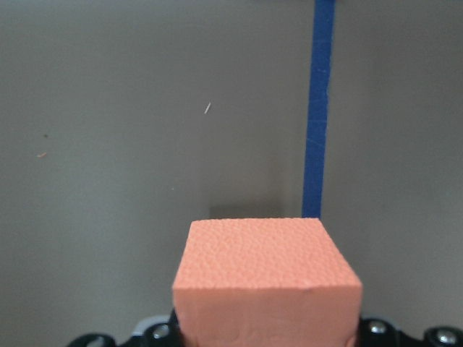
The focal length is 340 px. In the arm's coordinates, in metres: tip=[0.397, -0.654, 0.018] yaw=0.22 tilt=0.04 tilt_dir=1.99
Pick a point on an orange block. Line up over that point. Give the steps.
Orange block: pixel (265, 282)
Where the gripper would land: (255, 279)
Gap right in the image ≈ 0.001 m
Gap up in the image ≈ 0.026 m
Image right, in the arm's axes = (cos(yaw), sin(yaw)) = (cos(0.22), sin(0.22)) = (0.976, 0.218)
Image up, in the arm's axes = (-sin(yaw), cos(yaw)) = (-0.218, 0.976)
Move = gap right · image right + gap up · image up = 0.001 · (0.976, 0.218) + 0.026 · (-0.218, 0.976) = (-0.005, 0.026) m
Goal = tip + move = (0.397, -0.654) + (-0.005, 0.026) = (0.392, -0.628) m
Distance to move = √((-0.005)² + 0.026²) = 0.026 m
Lined up to begin with (within 0.02 m)? 0.026 ≥ 0.02, so no
